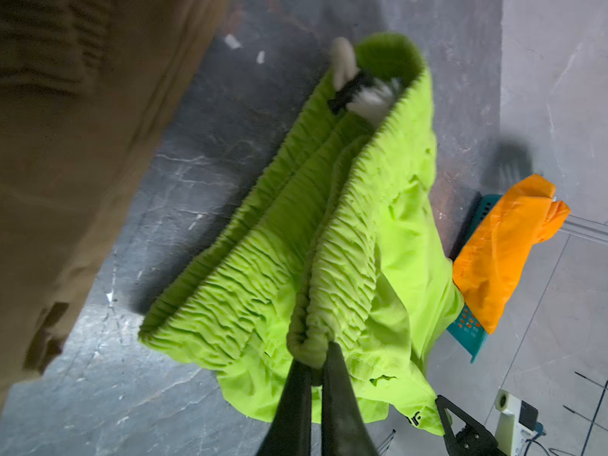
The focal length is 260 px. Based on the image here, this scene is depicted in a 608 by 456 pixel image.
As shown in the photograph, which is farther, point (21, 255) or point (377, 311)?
point (377, 311)

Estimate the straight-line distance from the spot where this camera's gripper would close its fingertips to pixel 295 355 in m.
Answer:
0.014

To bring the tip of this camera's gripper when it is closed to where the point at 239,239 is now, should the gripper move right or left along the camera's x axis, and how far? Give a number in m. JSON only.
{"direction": "left", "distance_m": 0.037}

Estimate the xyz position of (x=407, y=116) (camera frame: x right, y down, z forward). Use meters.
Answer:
(0.053, -0.053, 0.124)

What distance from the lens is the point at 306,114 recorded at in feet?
0.456

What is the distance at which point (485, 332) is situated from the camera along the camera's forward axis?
0.475 metres

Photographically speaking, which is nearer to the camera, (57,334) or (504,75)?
(57,334)

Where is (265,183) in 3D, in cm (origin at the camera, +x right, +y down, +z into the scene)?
(-2.0, -2.2, 13.6)

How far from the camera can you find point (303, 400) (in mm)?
71

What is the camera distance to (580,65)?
311 millimetres

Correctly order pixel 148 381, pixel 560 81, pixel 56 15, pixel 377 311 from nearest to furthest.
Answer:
pixel 56 15 → pixel 148 381 → pixel 377 311 → pixel 560 81

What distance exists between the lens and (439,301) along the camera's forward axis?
34.3 centimetres

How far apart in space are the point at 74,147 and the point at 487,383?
94.2 cm

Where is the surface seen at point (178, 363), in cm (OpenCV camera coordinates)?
(-6.9, 7.0, 14.8)

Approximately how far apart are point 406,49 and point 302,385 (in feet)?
0.494

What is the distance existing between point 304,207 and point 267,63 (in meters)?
0.067

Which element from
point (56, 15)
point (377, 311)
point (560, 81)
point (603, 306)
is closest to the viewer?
point (56, 15)

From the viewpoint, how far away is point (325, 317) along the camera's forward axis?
92 mm

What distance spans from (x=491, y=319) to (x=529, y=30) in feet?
1.424

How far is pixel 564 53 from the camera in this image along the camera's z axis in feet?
1.015

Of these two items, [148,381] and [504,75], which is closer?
[148,381]

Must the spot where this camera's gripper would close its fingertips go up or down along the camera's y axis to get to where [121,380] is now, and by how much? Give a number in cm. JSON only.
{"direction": "down", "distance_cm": 2.0}

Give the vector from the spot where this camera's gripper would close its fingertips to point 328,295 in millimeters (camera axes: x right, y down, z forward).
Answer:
(5, -24, 1)

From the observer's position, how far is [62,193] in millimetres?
82

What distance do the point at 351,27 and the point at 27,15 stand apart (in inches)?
5.46

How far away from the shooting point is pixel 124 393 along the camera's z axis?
13.2cm

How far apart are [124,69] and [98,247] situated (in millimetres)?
59
